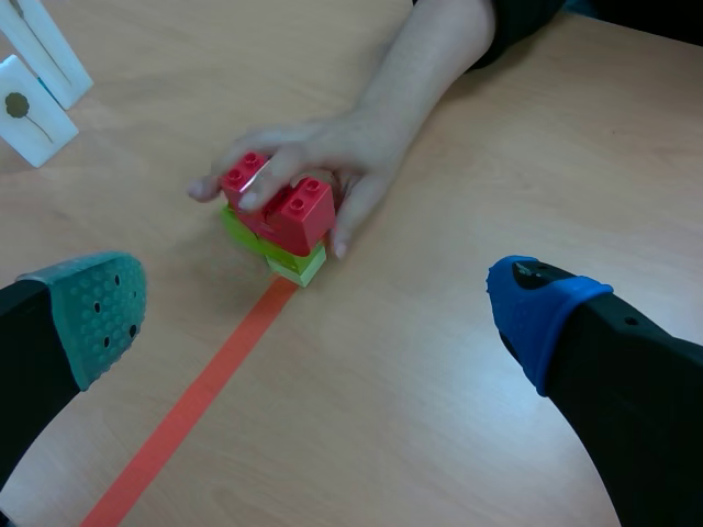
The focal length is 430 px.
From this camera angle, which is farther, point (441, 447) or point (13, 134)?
point (13, 134)

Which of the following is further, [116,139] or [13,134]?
[116,139]

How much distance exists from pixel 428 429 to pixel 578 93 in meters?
0.38

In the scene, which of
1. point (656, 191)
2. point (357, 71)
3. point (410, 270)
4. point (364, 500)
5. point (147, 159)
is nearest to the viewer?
point (364, 500)

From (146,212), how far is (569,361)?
1.257 feet

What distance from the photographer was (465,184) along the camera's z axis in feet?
1.27

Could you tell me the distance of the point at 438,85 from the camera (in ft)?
1.20

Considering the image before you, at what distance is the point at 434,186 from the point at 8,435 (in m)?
0.35

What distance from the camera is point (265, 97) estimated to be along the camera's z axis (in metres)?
0.46

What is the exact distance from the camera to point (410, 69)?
353 mm

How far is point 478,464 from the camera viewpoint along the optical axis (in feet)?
0.90

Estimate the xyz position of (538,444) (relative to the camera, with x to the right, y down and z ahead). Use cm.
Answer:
(11.7, 11.9, 27.8)

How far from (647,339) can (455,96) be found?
1.408ft

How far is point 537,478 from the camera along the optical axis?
0.878 ft

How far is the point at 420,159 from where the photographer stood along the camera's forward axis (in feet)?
1.33

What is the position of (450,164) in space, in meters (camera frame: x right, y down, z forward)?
(0.086, -0.091, 0.402)

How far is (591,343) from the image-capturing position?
81 millimetres

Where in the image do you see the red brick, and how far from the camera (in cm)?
(280,203), 27.1 cm
